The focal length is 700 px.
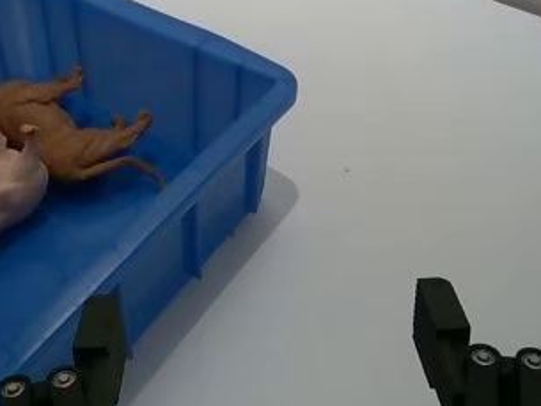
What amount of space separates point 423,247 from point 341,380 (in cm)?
8.3

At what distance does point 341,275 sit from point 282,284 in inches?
1.09

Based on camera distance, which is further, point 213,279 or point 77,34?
point 77,34

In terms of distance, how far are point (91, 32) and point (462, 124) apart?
212 mm

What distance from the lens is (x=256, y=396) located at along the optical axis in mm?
282

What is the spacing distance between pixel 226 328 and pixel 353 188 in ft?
0.345

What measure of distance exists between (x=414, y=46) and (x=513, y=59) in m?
0.064

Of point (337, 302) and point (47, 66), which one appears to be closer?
point (337, 302)

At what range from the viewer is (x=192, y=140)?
0.351m

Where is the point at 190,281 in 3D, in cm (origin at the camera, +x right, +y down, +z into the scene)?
(-3.5, 3.4, 31.3)

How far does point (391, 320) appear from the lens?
31.1 cm

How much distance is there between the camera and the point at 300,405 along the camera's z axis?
0.282 metres

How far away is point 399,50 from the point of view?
444mm

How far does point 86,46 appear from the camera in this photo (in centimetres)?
35.1

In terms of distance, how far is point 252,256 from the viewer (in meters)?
0.326

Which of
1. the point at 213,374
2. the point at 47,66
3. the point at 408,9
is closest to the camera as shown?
the point at 213,374

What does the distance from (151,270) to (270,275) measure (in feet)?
0.226

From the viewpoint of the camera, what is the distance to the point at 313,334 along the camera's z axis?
0.993 ft

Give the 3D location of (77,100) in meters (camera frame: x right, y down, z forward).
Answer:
(-0.105, -0.056, 0.374)

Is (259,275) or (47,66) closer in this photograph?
(259,275)

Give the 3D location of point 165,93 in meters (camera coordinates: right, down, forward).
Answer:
(-0.052, -0.054, 0.341)

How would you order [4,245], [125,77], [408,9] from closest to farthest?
[4,245] → [125,77] → [408,9]

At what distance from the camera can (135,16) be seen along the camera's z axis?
32.6cm
